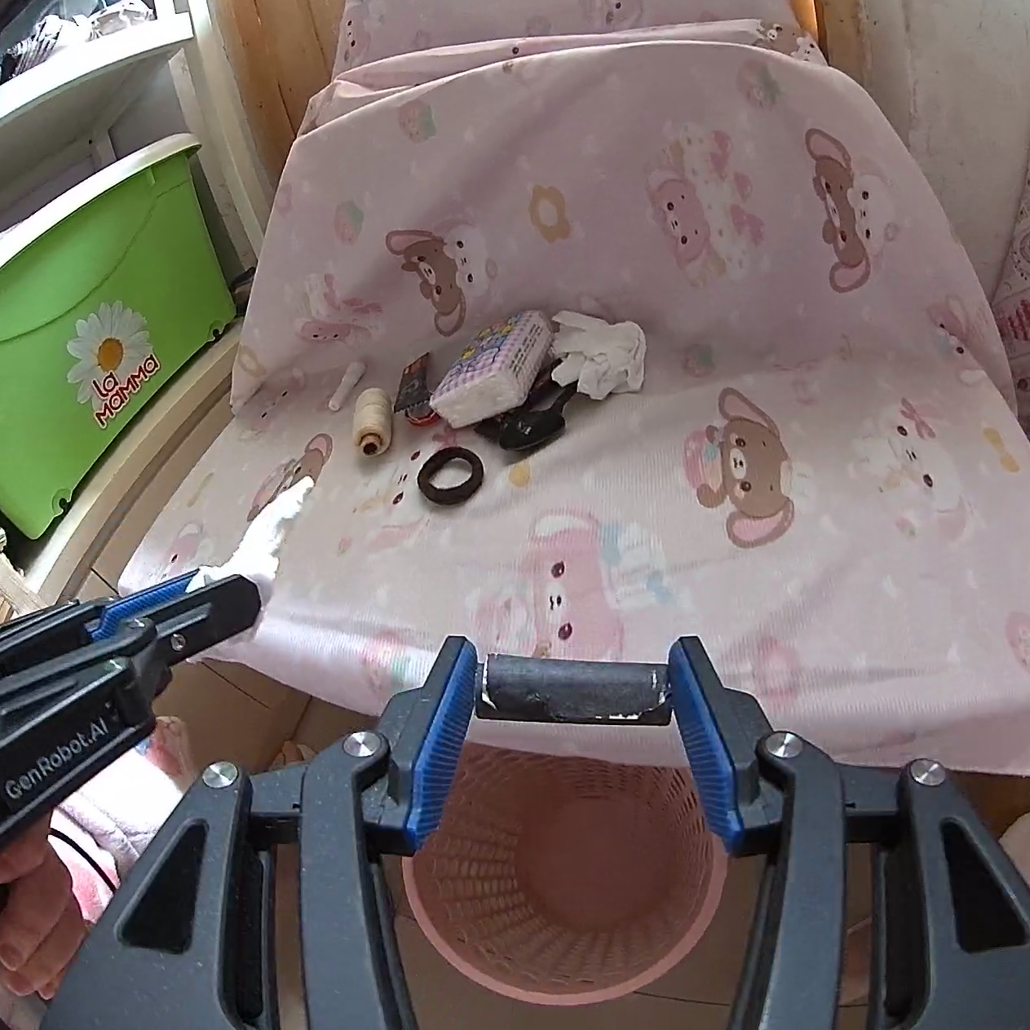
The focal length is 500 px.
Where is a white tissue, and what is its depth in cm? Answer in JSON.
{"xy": [603, 354], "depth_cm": 26.8}
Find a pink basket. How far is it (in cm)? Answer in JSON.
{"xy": [566, 881], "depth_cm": 43.8}
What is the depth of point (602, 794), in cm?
49.6
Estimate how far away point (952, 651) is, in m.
0.145
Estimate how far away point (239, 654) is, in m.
0.217
